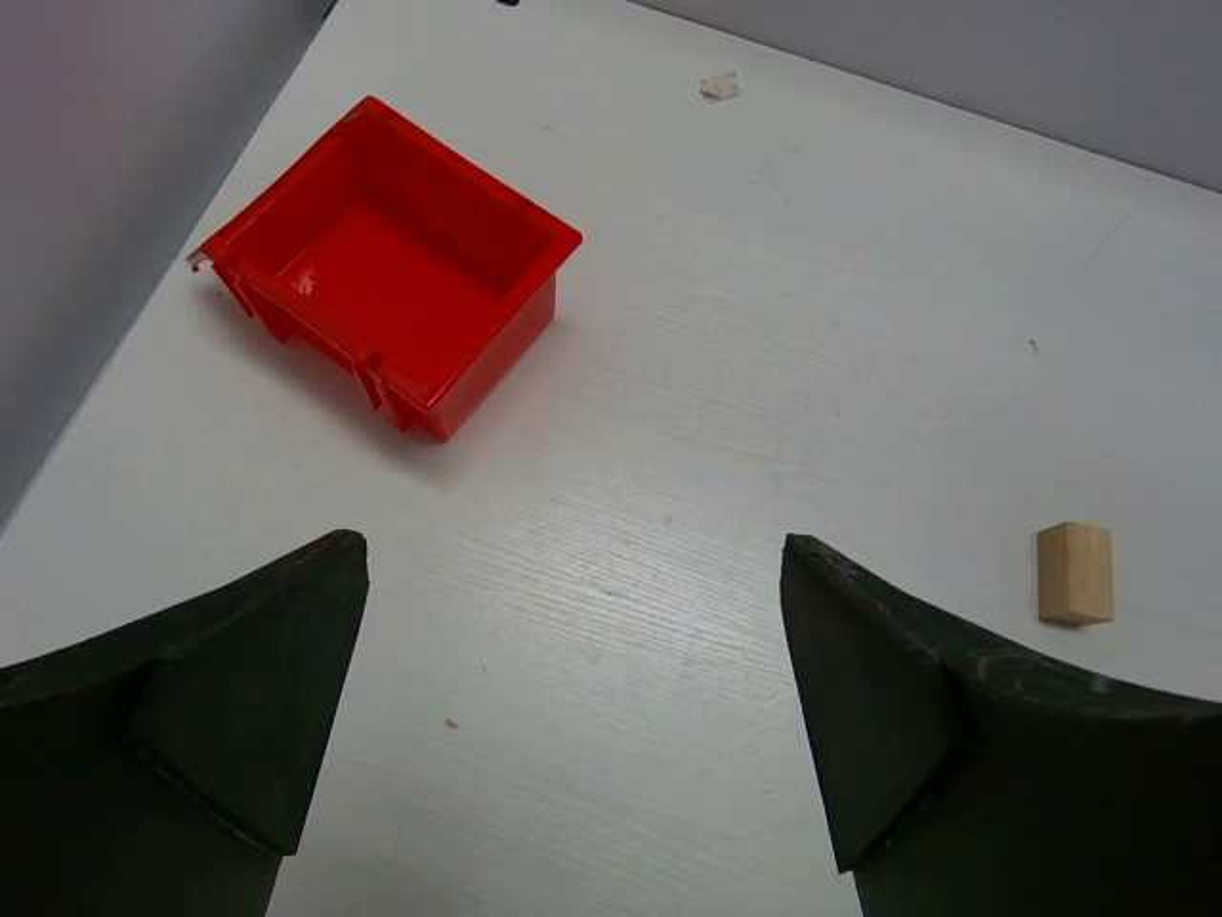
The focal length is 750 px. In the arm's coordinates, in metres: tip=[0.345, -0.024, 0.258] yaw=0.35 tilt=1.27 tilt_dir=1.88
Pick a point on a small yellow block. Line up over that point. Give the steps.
Small yellow block: at (1075, 549)
Going straight down, the gripper lands at: (530, 680)
Error right in the picture ≈ 0.284 m
Error up in the picture ≈ 0.067 m
Picture right, in the arm's axes = (cos(yaw), sin(yaw)) = (cos(0.35), sin(0.35)) = (0.939, 0.343)
Picture up, in the arm's axes = (-sin(yaw), cos(yaw)) = (-0.343, 0.939)
Move = error right × picture right + error up × picture up = 0.284 × (0.939, 0.343) + 0.067 × (-0.343, 0.939) = (0.244, 0.160) m
Target = tip + move = (0.345, -0.024) + (0.244, 0.160) = (0.589, 0.136) m
Length of the move = √(0.244² + 0.160²) = 0.292 m
Lined up before moving (within 0.02 m)? 0.292 ≥ 0.02, so no
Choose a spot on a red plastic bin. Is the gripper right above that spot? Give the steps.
Red plastic bin: at (388, 256)
Going straight down, the gripper lands at: (530, 680)
Error right in the picture ≈ -0.093 m
Error up in the picture ≈ 0.241 m
Picture right, in the arm's axes = (cos(yaw), sin(yaw)) = (cos(0.35), sin(0.35)) = (0.939, 0.343)
Picture up, in the arm's axes = (-sin(yaw), cos(yaw)) = (-0.343, 0.939)
Move = error right × picture right + error up × picture up = -0.093 × (0.939, 0.343) + 0.241 × (-0.343, 0.939) = (-0.170, 0.194) m
Target = tip + move = (0.345, -0.024) + (-0.170, 0.194) = (0.175, 0.170) m
Length of the move = √((-0.170)² + 0.194²) = 0.258 m
Lined up (within 0.02 m)? 0.258 ≥ 0.02, so no
